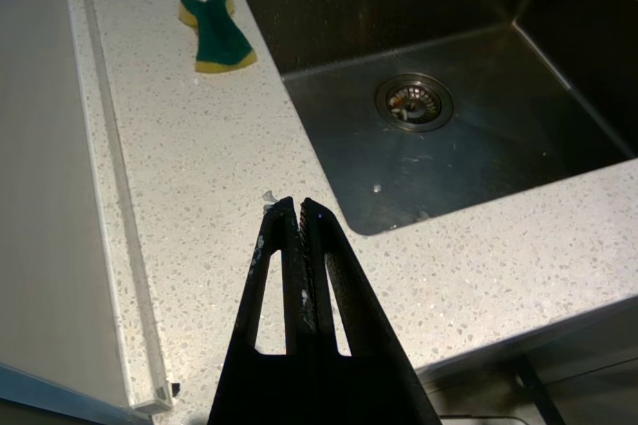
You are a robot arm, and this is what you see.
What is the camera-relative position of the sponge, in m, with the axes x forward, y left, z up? 0.404, 0.031, 0.166
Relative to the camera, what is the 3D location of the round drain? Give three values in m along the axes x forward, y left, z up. 0.684, -0.233, 0.210
